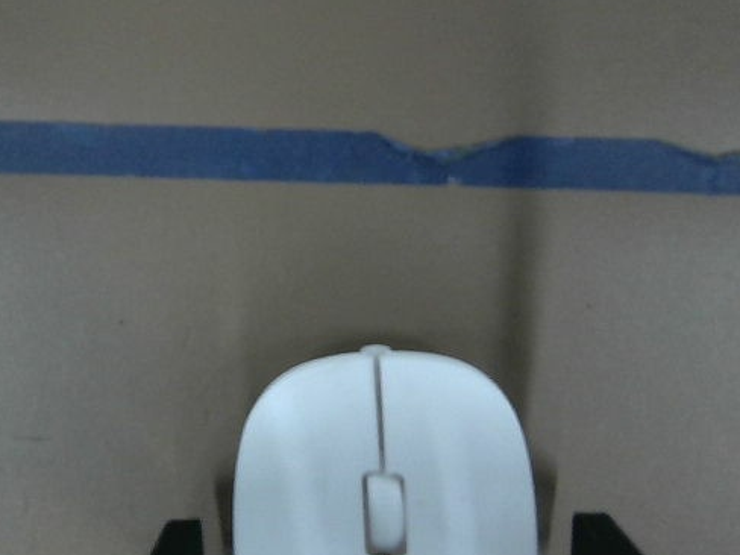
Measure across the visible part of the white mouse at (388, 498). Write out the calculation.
Real size ≈ 5.5 cm
Endpoints: (235, 498), (533, 498)
Apparent size = 533 − 235 = 298 px
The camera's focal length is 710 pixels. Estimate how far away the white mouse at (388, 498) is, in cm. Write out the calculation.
Distance from the camera = focal length × real size / apparent size = 710 × 5.5 / 298 = 13.1 cm
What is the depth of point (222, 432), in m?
0.150
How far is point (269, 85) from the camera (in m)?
0.133
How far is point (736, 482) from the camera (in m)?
0.152
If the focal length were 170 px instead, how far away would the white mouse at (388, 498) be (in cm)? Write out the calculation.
Distance from the camera = focal length × real size / apparent size = 170 × 5.5 / 298 = 3.1 cm
